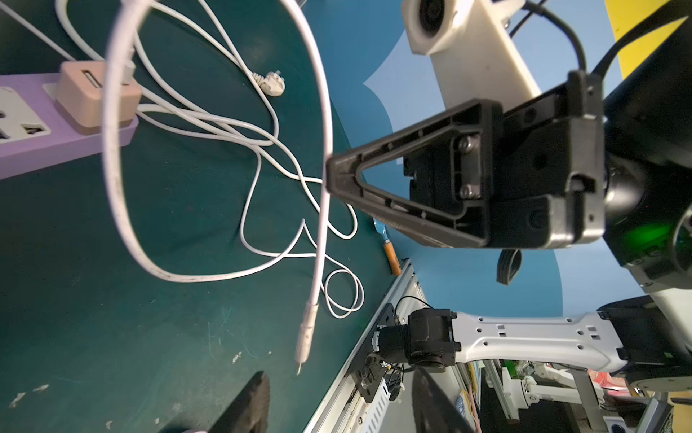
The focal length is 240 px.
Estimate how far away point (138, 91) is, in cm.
19.1
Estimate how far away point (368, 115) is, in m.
0.623
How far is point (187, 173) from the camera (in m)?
0.275
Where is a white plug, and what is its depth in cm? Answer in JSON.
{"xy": [272, 84], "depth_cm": 40.8}
